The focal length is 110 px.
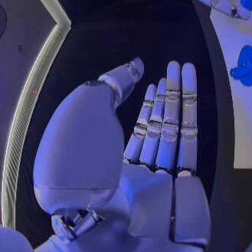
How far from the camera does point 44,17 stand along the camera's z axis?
80.8 centimetres

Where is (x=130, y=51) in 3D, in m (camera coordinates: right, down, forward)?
(0.044, -0.475, 0.738)

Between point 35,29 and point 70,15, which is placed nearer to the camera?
point 35,29

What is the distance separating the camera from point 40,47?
2.938 ft

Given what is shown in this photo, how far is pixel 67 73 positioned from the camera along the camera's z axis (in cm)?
89.9

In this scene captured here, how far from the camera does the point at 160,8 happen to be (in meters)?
0.728

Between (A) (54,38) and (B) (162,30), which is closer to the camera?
(B) (162,30)

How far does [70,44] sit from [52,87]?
0.521 metres

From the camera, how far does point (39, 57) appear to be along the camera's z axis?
0.893m

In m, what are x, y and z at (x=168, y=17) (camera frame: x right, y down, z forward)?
(0.415, -0.773, 0.684)

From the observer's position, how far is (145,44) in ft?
2.335

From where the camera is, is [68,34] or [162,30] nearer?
[162,30]

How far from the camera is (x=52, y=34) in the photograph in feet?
3.165

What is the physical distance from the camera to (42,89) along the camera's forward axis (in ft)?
3.202

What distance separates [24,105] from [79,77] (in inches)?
31.23

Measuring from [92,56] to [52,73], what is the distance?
1.974ft

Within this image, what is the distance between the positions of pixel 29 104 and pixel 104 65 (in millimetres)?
1011
